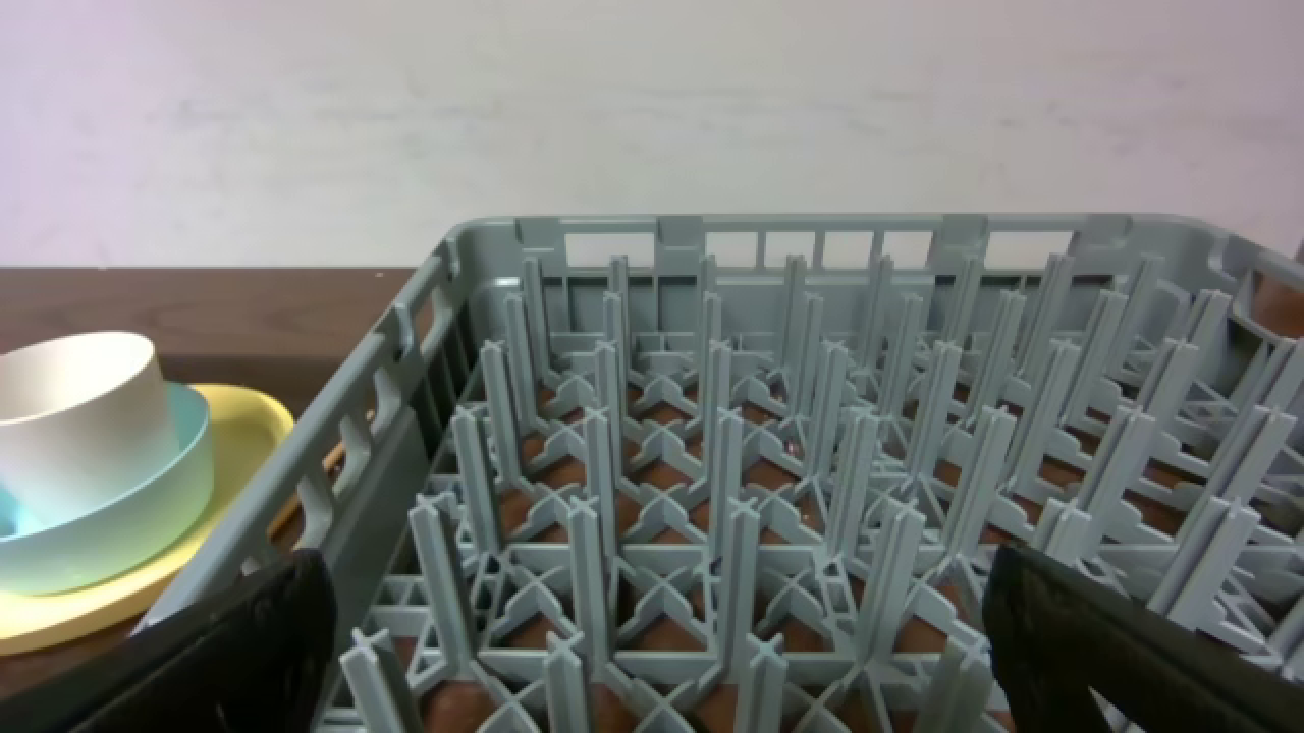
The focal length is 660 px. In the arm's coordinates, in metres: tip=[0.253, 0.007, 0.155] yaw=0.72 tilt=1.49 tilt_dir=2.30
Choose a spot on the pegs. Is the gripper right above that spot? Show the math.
Pegs: pixel (852, 473)
Where the gripper would land: below the image
Gap right in the image ≈ 0.083 m
Gap up in the image ≈ 0.160 m
Image right, in the arm's axes = (cos(yaw), sin(yaw)) = (cos(0.72), sin(0.72)) = (0.752, 0.659)
Image up, in the arm's axes = (-sin(yaw), cos(yaw)) = (-0.659, 0.752)
Move = gap right · image right + gap up · image up = 0.083 · (0.752, 0.659) + 0.160 · (-0.659, 0.752) = (-0.043, 0.175) m
Goal = tip + move = (0.253, 0.007) + (-0.043, 0.175) = (0.210, 0.182) m
Distance to move = √((-0.043)² + 0.175²) = 0.180 m
Lined up (within 0.02 m)? 0.180 ≥ 0.02, so no
